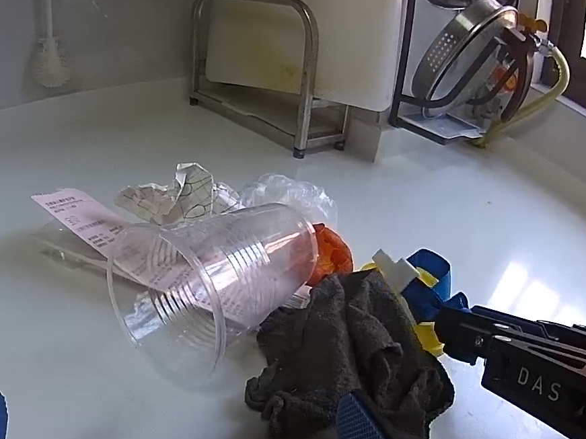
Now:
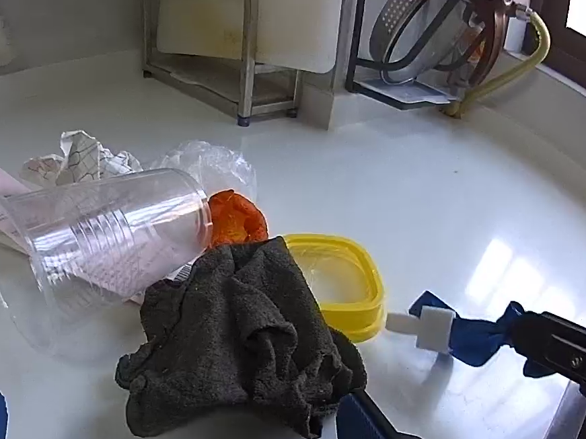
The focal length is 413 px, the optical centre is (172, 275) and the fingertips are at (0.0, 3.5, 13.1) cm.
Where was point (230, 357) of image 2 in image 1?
[355, 375]
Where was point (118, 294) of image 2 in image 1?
[234, 320]
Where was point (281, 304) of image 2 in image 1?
[388, 328]
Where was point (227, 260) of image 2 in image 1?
[340, 290]
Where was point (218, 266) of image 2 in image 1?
[335, 295]
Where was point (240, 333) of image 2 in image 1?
[362, 354]
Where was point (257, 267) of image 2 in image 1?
[366, 295]
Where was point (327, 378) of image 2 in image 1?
[427, 390]
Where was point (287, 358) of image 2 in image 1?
[393, 375]
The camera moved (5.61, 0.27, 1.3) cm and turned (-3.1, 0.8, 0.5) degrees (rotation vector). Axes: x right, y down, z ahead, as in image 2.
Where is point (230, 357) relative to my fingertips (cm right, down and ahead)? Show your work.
Same point in image 1: (355, 375)
Lens distortion: too large to triangulate
Depth ~ 15.3 cm
Right of the camera = (x - centre x) * depth / focal length = (230 - 172) * 15.3 / 413 = 2.1 cm
Down from the camera = (y - centre y) * depth / focal length = (357 - 275) * 15.3 / 413 = 3.0 cm
From the fingertips = (right, down, depth) - fingertips = (2.1, 3.0, 15.3) - (0.0, 3.5, 13.1) = (2.1, -0.5, 2.2) cm
Would the fingertips close on that exact spot? no
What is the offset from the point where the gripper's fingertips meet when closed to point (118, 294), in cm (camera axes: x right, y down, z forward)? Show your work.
Same point in image 1: (234, 320)
Lens distortion: small
Without the rotation = (234, 320) rotated by (3.1, -0.8, -0.5) degrees = (228, 297)
Parallax in x = 228 - 118 = 110 px
Pixels from centre = 228 - 172 = 56 px
Depth = (focal length * move right - pixels from centre * move ahead) / parallax = (413 * 5.61 - 56 * 1.3) / 110 = (2316.93 - 72.8) / 110 = 2244.13 / 110 = 20.4 cm
Right of the camera = (x - centre x) * depth / focal length = (118 - 172) * 20.4 / 413 = -2.7 cm
Down from the camera = (y - centre y) * depth / focal length = (294 - 275) * 20.4 / 413 = 0.9 cm
From the fingertips = (right, down, depth) - fingertips = (-2.7, 0.9, 20.4) - (0.0, 3.5, 13.1) = (-2.7, -2.6, 7.3) cm
Would the fingertips close on that exact spot? no
